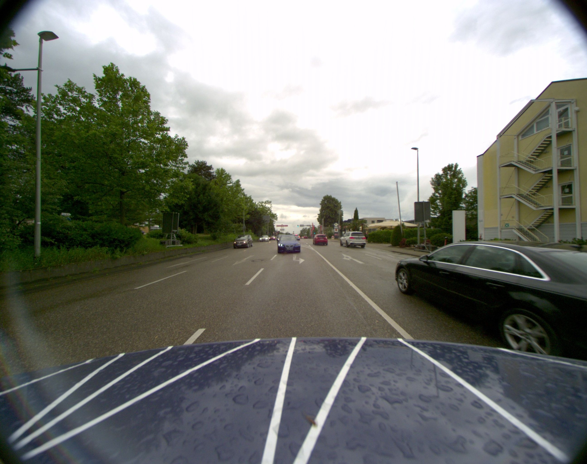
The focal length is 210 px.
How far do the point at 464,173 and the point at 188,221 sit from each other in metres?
36.6

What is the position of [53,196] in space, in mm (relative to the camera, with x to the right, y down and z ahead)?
(-9945, -1546, 8483)

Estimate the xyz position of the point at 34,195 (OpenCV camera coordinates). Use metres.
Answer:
(-9.43, -1.41, 7.45)

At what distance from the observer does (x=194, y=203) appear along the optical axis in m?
21.2

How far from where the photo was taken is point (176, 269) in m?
10.6

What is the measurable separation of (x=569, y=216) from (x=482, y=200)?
7.95 m

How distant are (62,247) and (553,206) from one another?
3201 cm

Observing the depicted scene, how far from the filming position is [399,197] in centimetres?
2202

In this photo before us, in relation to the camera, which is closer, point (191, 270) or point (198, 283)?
point (198, 283)

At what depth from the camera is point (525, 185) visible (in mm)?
19648

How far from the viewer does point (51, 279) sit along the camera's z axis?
748 centimetres

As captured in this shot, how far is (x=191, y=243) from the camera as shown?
1879cm

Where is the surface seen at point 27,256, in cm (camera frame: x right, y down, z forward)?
(-964, 80, 743)

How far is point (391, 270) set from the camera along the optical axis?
939 cm

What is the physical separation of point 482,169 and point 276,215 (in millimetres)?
53483

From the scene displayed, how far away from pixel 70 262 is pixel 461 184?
40.0 metres

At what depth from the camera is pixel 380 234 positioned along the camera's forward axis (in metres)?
29.9

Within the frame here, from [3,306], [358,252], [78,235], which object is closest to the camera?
[3,306]

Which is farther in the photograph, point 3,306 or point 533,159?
point 533,159

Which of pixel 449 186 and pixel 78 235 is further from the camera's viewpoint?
pixel 449 186

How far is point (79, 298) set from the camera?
5993 mm

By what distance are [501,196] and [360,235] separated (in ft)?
47.7

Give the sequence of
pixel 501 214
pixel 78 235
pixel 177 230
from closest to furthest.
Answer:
pixel 78 235, pixel 177 230, pixel 501 214
